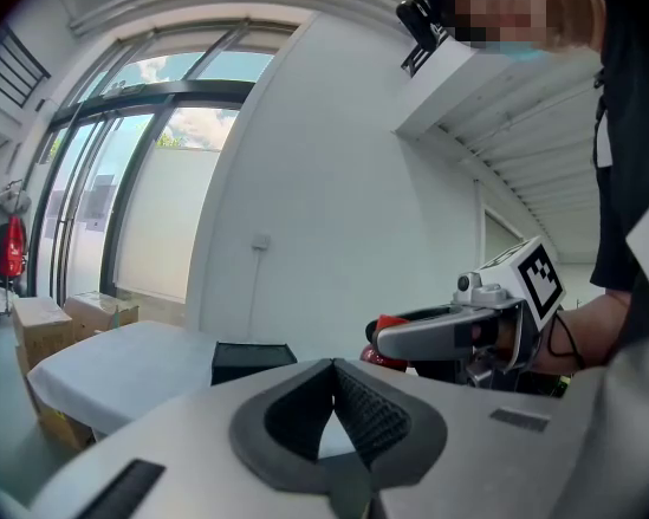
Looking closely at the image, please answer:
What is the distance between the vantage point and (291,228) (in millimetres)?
1054

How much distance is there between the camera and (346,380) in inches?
3.36

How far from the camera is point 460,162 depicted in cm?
147.3

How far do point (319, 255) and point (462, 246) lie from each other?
4.503 ft

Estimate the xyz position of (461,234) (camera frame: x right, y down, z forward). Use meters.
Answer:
(1.289, -0.254, 1.438)

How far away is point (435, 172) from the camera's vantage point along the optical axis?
141.1 centimetres

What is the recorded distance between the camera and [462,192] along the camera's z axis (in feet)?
4.93

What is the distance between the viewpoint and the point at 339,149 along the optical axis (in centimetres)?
118.0

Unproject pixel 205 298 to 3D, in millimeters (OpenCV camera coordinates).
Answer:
(-684, 214, 897)

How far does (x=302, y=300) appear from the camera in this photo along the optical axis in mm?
1033

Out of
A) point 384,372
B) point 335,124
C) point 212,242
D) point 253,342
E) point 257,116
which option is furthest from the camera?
point 335,124

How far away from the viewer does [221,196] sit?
37.89 inches

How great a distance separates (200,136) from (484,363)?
6.944ft

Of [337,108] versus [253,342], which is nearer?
[253,342]

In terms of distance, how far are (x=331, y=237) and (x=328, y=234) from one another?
0.03 meters

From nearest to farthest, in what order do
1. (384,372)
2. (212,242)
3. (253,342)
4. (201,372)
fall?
(384,372) < (201,372) < (253,342) < (212,242)

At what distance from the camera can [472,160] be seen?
1465 millimetres

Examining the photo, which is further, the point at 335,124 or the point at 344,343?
the point at 335,124

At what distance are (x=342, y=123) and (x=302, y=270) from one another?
1.16 metres

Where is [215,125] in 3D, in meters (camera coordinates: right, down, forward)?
(-1.003, -1.258, 1.317)

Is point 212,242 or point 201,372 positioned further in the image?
point 212,242

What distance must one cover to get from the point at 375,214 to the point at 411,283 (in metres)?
0.57

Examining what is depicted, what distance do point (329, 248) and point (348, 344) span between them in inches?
24.98
